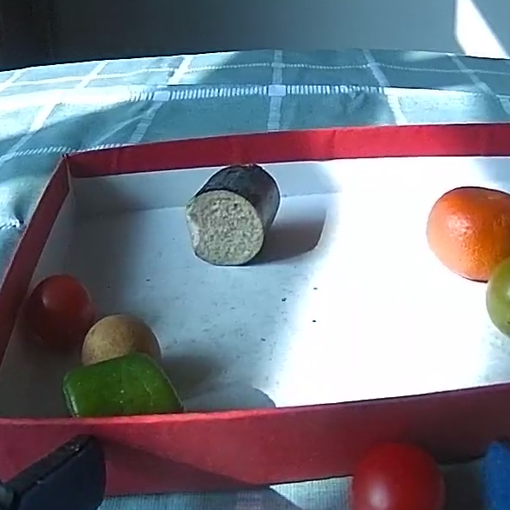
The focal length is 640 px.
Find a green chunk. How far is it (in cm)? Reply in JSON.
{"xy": [127, 385], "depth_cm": 16.3}
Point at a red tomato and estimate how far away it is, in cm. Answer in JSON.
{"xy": [399, 485], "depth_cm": 14.9}
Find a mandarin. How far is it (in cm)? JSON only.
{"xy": [475, 226], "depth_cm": 24.5}
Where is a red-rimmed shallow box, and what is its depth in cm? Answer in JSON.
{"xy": [313, 353], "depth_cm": 22.1}
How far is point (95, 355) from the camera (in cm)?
18.9
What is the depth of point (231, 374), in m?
0.212
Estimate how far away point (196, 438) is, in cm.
15.4
